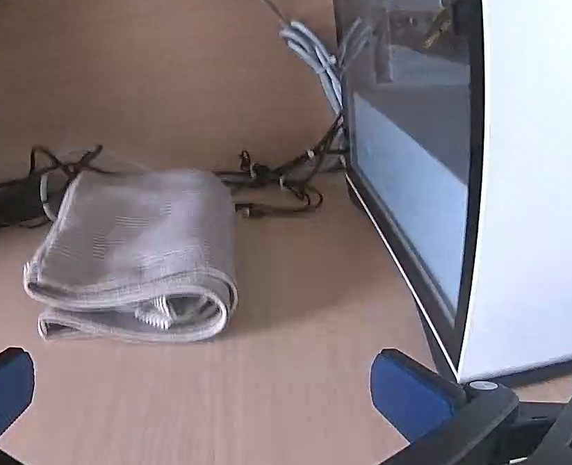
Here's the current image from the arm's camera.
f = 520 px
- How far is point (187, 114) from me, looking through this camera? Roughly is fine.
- ~24 inches
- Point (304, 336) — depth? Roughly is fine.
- ~14 inches
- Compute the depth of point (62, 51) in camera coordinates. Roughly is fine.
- ~22 inches
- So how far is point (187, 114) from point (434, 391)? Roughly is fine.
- ~22 inches
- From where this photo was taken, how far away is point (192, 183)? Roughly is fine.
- ~18 inches
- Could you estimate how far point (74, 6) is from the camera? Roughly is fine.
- ~21 inches
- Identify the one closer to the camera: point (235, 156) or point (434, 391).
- point (434, 391)
